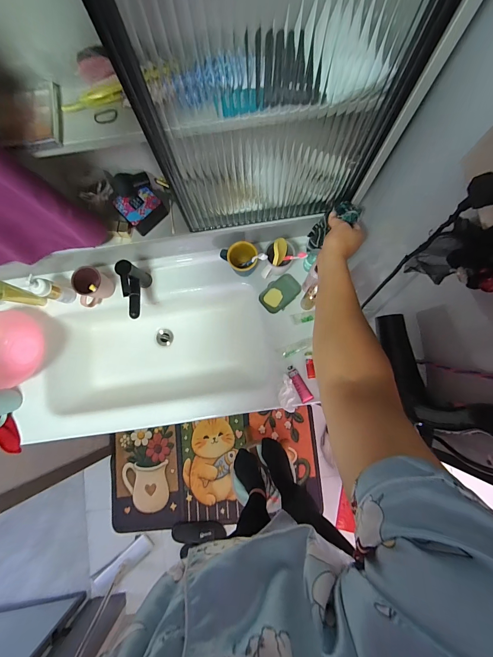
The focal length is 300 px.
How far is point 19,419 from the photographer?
904mm

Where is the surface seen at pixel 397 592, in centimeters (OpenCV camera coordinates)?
(8.7, 15.2, 17.4)

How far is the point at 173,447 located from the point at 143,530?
485mm

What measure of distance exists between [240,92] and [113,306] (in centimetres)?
78.2

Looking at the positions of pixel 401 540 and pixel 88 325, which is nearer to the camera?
pixel 401 540

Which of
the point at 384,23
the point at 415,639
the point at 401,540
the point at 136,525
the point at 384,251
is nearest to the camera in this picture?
the point at 415,639

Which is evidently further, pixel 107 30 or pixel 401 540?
pixel 107 30

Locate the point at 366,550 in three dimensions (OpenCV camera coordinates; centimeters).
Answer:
(8.5, 15.8, 21.5)

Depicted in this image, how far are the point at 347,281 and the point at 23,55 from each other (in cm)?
47.7

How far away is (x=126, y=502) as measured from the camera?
5.712 feet

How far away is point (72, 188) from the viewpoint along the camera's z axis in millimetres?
513

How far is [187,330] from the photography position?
1.096 m

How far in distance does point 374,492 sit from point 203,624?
162mm

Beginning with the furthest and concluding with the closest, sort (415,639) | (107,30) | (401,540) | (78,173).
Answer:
(78,173)
(107,30)
(401,540)
(415,639)

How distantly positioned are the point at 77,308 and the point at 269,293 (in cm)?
62.3

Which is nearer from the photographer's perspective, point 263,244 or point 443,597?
point 443,597

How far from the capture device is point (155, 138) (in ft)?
1.138

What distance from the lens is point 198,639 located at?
217mm

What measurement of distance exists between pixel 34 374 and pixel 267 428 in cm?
122.7

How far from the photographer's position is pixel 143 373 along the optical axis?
41.87 inches

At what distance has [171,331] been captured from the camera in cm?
108.1

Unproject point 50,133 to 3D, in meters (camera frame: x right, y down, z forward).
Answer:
(-0.226, -0.225, 0.349)

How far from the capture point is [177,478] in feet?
5.742
